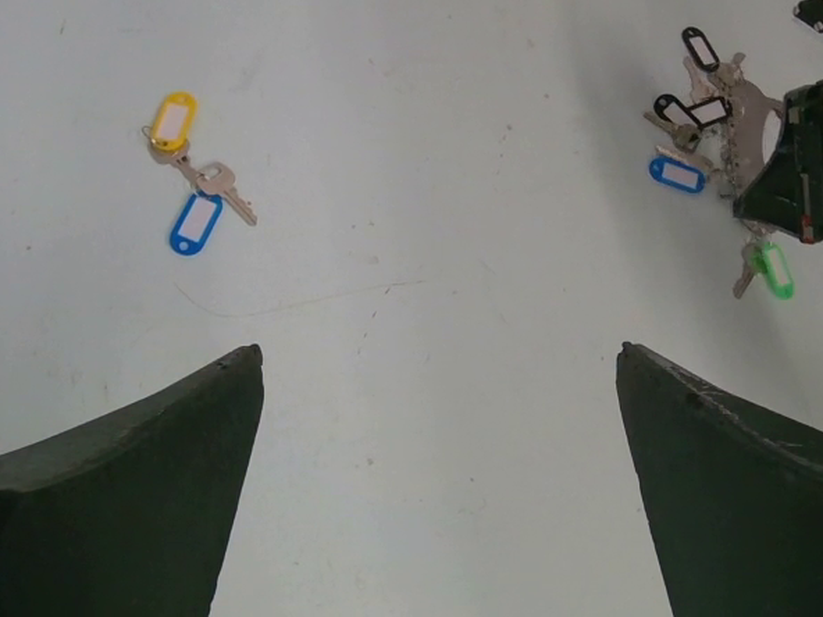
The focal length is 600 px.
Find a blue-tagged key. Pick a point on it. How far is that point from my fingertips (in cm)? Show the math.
Where the fingertips would meet: pixel (439, 361), depth ≈ 14.9 cm
Blue-tagged key: pixel (202, 207), depth ≈ 40.5 cm
Forward = object depth − fingertip depth = 40.5 − 14.9 = 25.6 cm
Right of the fingertips ≈ -16.4 cm
Down from the fingertips ≈ -7.1 cm
Straight-line distance = √(forward² + right² + down²) = √(25.6² + (-16.4)² + (-7.1)²) = 31.2 cm
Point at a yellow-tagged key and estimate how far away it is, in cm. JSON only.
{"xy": [178, 109], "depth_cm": 41.9}
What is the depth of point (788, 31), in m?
0.567
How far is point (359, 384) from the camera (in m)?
0.395
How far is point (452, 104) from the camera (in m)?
0.469
